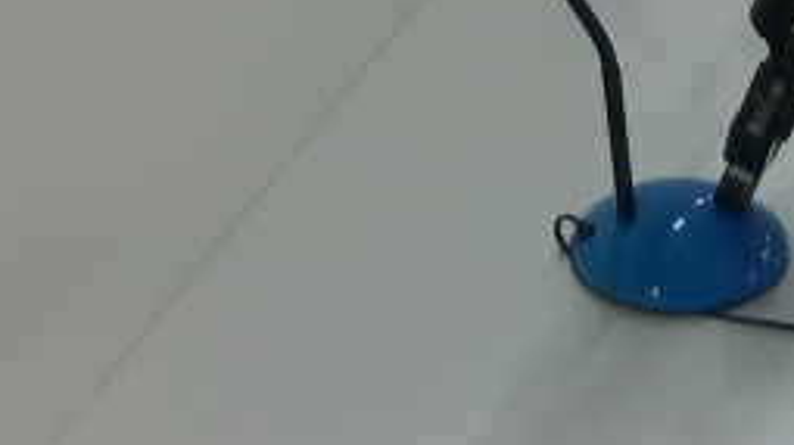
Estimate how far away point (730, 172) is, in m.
1.162
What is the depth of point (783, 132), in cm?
113.1
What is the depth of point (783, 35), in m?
1.080
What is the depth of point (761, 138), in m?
1.089
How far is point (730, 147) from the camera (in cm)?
111.8
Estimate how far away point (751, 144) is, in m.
1.098
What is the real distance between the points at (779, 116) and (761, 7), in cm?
6.6
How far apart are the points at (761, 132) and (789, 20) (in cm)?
6.6
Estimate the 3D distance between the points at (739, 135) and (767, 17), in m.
0.069
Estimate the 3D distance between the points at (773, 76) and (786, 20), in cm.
3.6
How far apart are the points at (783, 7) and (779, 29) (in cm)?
1.3
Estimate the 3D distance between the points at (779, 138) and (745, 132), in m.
0.051
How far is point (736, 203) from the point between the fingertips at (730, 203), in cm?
1.9
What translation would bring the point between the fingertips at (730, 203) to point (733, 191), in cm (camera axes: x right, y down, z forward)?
-0.1, -0.7, -2.2
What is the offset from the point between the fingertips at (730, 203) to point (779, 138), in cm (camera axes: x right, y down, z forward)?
2.4, -3.7, -5.5
